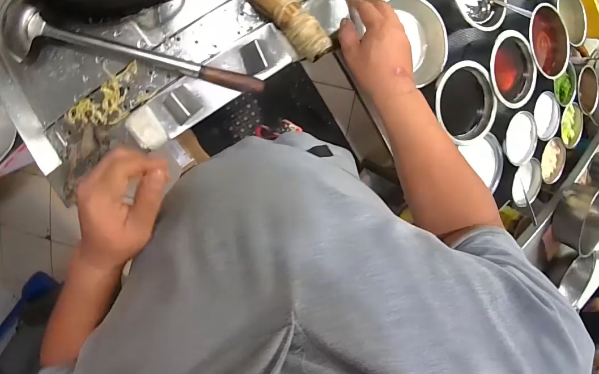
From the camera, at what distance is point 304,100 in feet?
4.477

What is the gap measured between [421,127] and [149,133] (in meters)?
0.437

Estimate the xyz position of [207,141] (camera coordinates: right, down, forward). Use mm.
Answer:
(-356, -172, 1309)

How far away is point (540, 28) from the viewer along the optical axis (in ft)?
2.085

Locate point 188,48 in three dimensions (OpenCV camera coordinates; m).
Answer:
(-0.197, -0.243, 0.563)

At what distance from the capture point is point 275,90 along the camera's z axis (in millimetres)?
1334

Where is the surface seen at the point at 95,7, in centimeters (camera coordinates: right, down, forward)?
(-37.1, -31.3, 48.8)

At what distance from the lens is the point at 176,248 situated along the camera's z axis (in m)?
0.282

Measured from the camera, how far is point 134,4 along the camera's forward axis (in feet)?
1.681

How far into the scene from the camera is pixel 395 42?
1.240 ft

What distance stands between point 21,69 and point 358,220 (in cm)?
66.3

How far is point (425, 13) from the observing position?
584 mm

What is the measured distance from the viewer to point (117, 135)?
0.550 meters

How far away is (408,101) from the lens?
0.384 meters

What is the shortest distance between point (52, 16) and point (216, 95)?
369 mm

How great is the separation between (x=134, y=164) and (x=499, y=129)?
0.699 m
